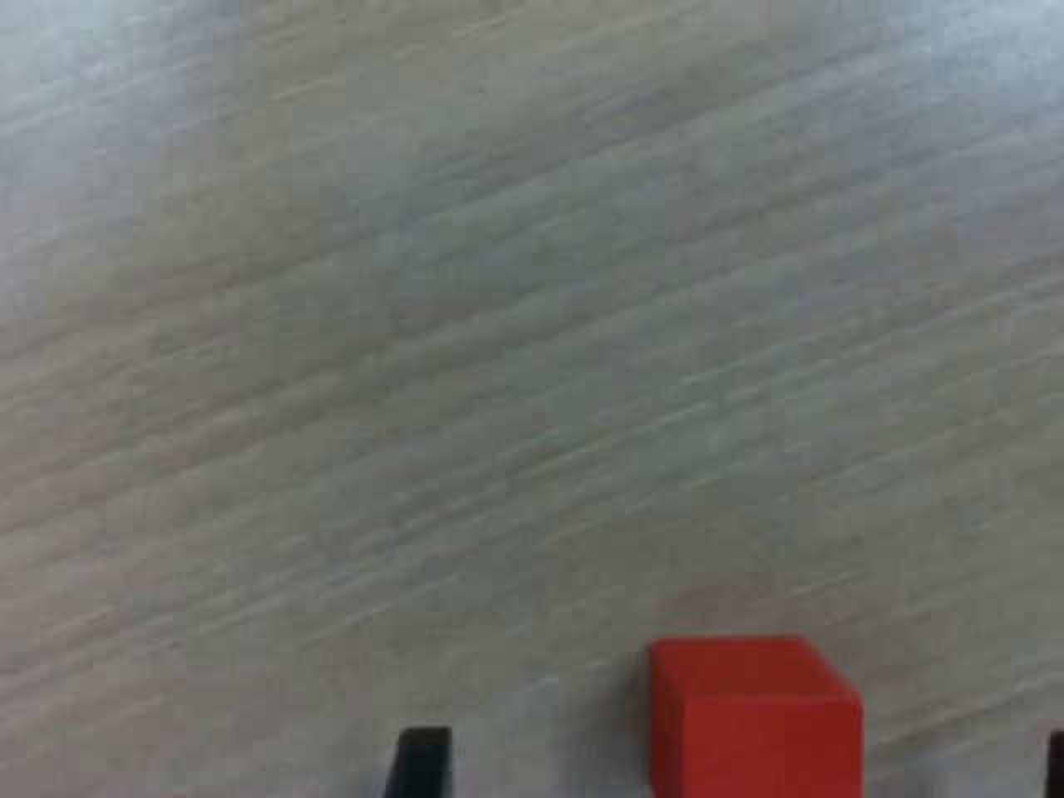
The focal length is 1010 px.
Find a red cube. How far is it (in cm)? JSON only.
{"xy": [758, 719], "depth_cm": 14.1}
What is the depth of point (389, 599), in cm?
16.3
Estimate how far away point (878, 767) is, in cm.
16.9
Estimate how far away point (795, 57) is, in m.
0.158
